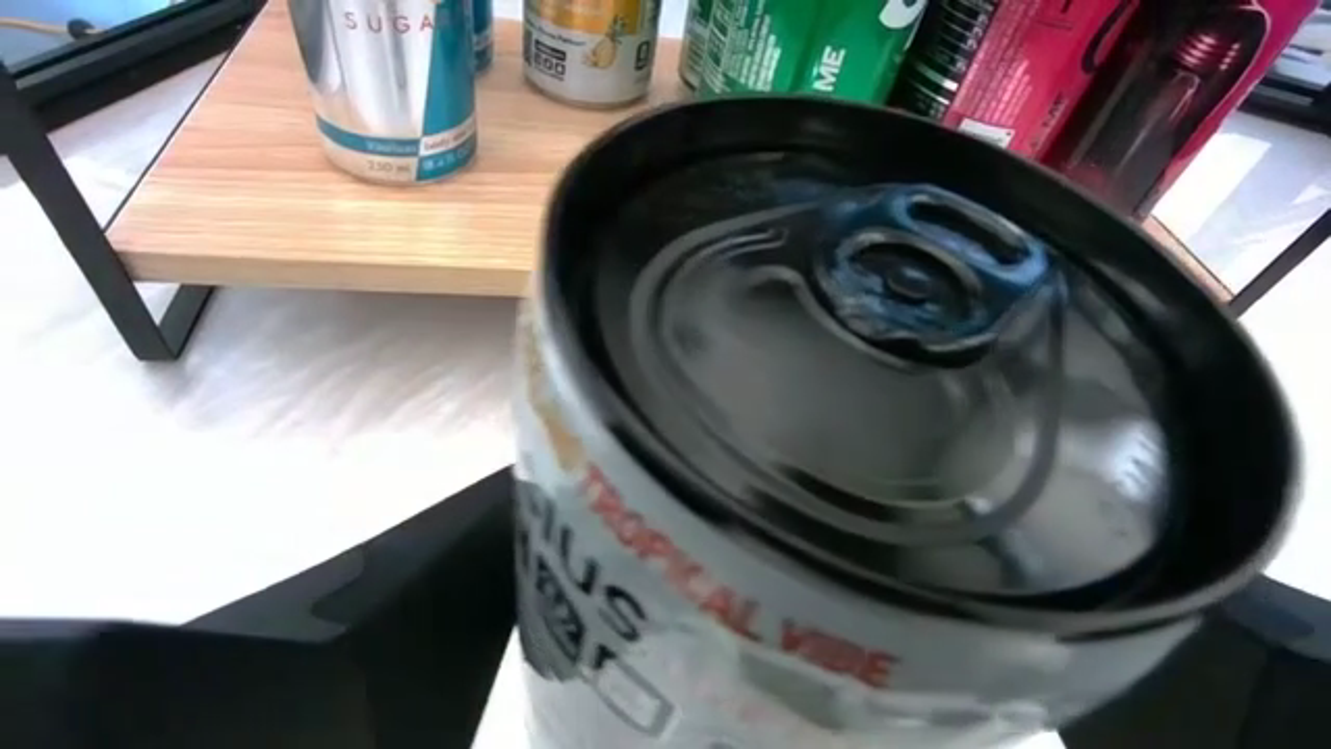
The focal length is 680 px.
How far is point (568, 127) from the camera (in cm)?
26.9
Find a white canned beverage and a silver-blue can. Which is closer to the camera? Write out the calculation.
White canned beverage: at (589, 38), depth ~ 26.2 cm
Silver-blue can: at (385, 48), depth ~ 19.3 cm
Depths: 19.3 < 26.2
Closer: silver-blue can
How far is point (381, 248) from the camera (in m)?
0.203
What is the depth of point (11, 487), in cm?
18.3
